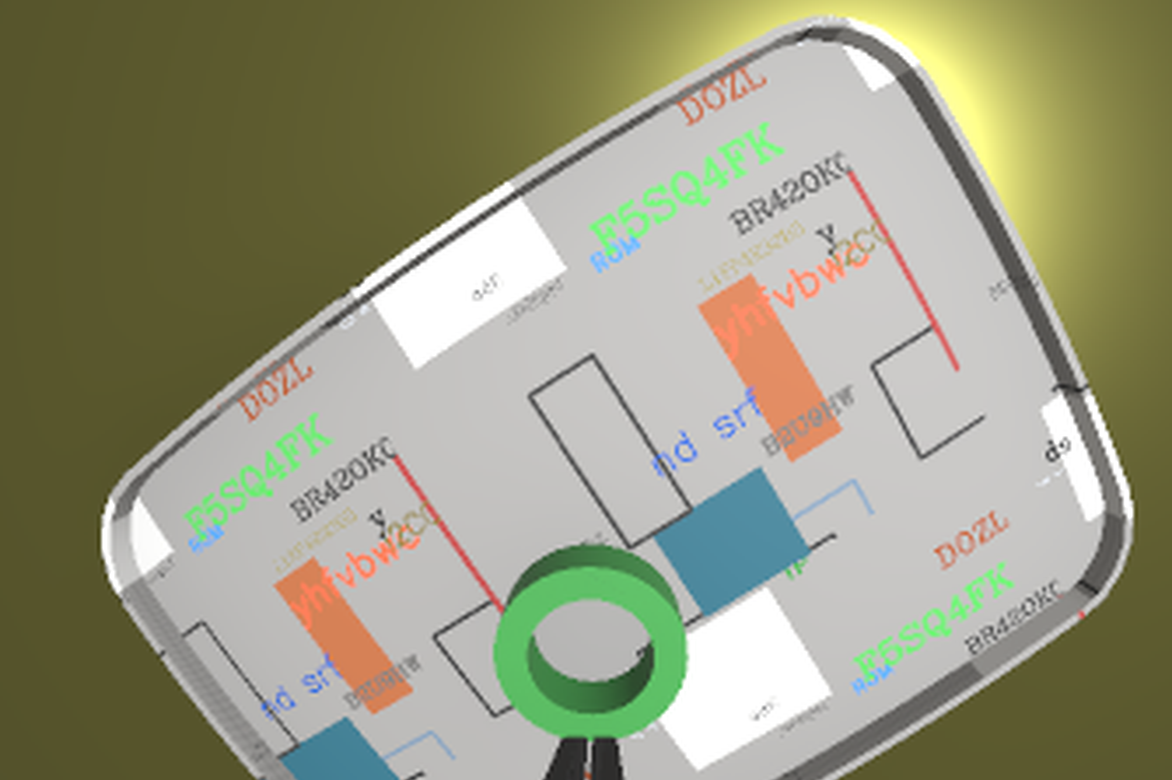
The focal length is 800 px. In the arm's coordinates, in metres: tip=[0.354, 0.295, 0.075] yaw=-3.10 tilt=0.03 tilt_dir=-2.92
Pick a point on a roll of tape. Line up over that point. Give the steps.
Roll of tape: pixel (579, 697)
Going straight down, the gripper lands at: (595, 599)
Offset right in the image ≈ -0.005 m
Offset up in the image ≈ -0.024 m
Image right, in the arm's axes = (cos(yaw), sin(yaw)) = (cos(-3.10), sin(-3.10)) = (-0.999, -0.042)
Image up, in the arm's axes = (-sin(yaw), cos(yaw)) = (0.042, -0.999)
Move = offset right × image right + offset up × image up = -0.005 × (-0.999, -0.042) + (-0.024) × (0.042, -0.999) = (0.004, 0.024) m
New position = tip + move = (0.354, 0.295) + (0.004, 0.024) = (0.358, 0.319) m
Length of the move = √(0.004² + 0.024²) = 0.024 m
Lined up already (within 0.02 m)? 0.024 ≥ 0.02, so no
